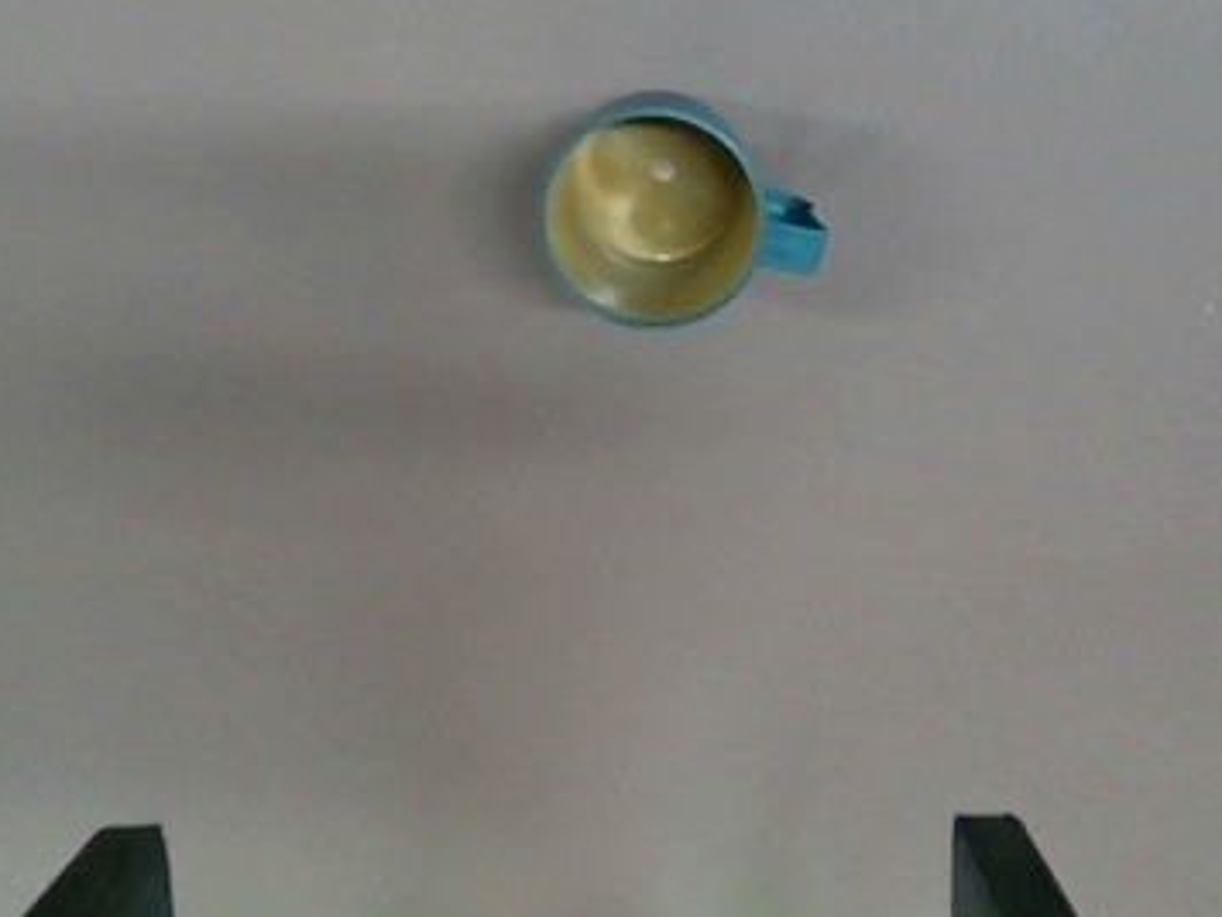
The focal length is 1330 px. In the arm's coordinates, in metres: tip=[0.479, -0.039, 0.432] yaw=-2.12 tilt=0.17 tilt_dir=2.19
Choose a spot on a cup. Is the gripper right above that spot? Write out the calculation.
Cup: pixel (660, 218)
Where the gripper would land: (680, 234)
Offset right in the image ≈ -0.008 m
Offset up in the image ≈ 0.007 m
Image right, in the arm's axes = (cos(yaw), sin(yaw)) = (cos(-2.12), sin(-2.12)) = (-0.522, -0.853)
Image up, in the arm's axes = (-sin(yaw), cos(yaw)) = (0.853, -0.522)
Move = offset right * image right + offset up * image up = -0.008 * (-0.522, -0.853) + 0.007 * (0.853, -0.522) = (0.010, 0.003) m
New position = tip + move = (0.479, -0.039) + (0.010, 0.003) = (0.489, -0.036) m
Distance to move = sqrt(0.010^2 + 0.003^2) = 0.010 m
Lined up (within 0.02 m)? 0.010 < 0.02, so yes
